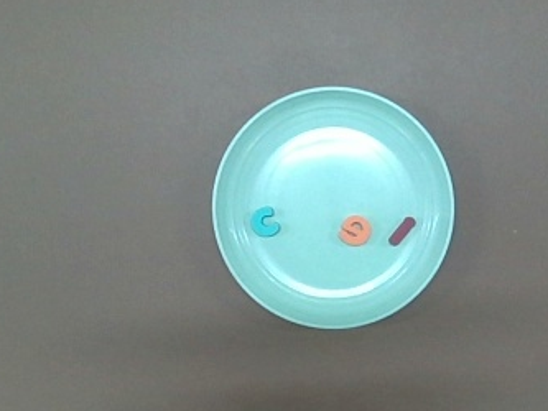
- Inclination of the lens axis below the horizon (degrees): 85°
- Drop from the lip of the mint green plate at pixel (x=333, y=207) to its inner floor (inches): 0.8 inches
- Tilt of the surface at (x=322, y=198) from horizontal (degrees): 1°
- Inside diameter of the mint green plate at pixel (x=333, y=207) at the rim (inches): 7.3 inches
